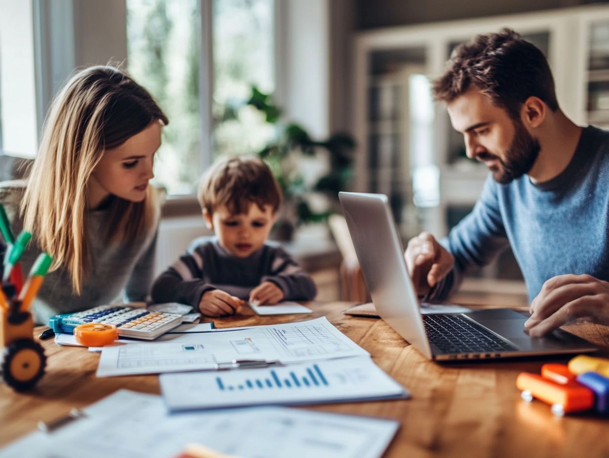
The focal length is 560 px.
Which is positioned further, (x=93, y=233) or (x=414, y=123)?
(x=414, y=123)

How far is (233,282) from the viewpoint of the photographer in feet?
5.09

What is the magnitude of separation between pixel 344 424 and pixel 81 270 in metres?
0.84

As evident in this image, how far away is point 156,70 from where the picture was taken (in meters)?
2.94

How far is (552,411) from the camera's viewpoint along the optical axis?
695 millimetres

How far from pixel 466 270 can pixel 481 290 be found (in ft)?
8.56

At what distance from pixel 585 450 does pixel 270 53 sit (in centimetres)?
373

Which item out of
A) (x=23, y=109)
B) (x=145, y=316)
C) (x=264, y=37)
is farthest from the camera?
(x=264, y=37)

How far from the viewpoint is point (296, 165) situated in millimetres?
3826

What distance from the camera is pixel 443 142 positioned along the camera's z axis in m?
4.07

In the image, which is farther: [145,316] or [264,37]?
[264,37]

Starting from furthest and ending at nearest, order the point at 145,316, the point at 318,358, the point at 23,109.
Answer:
the point at 23,109, the point at 145,316, the point at 318,358

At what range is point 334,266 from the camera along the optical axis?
11.6 ft

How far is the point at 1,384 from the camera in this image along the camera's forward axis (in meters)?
0.78

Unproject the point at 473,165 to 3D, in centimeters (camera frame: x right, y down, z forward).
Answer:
(122, -46, 401)

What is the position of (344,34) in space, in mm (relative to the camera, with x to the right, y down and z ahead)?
(314, -1534, 4395)

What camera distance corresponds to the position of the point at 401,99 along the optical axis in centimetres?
427

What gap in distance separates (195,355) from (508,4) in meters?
4.09

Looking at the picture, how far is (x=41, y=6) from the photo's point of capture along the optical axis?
1.93 m

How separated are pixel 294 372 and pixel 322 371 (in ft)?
0.13

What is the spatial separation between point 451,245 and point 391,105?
9.31 feet

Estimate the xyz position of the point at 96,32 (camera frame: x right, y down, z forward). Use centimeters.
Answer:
(-75, -71, 202)

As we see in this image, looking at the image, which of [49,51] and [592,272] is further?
[49,51]
